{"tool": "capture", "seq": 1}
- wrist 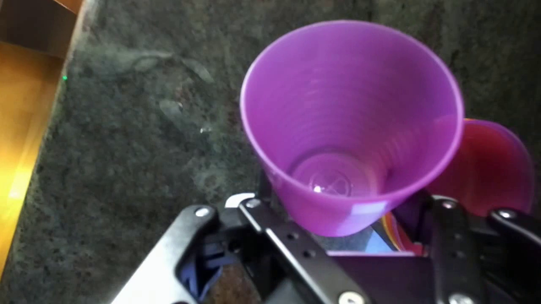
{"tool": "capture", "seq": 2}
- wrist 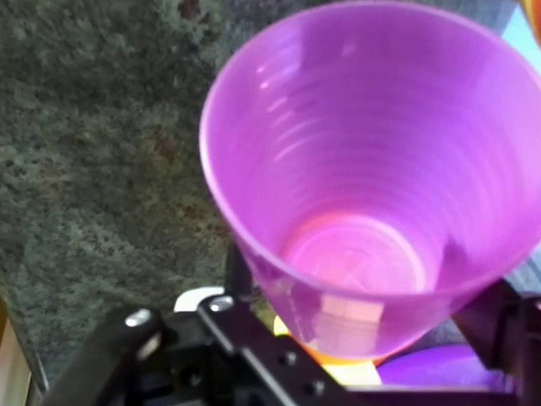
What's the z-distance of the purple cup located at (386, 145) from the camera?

Roughly 16.9 centimeters

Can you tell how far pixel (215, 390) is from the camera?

Roughly 11.9 centimeters

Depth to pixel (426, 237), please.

Roughly 17.8 centimeters

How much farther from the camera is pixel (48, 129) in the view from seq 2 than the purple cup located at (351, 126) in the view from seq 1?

10.0 centimeters

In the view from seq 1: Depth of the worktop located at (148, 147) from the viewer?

Roughly 23.9 centimeters

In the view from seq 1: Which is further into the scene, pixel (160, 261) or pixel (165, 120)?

Pixel (165, 120)

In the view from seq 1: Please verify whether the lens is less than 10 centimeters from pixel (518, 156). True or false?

False

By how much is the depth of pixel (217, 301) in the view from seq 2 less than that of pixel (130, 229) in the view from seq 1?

12.6 centimeters

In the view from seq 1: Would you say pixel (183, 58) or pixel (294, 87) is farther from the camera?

Pixel (183, 58)

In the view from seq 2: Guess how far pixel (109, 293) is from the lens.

Roughly 35.5 centimeters

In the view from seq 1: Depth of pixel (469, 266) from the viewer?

Roughly 8.4 centimeters

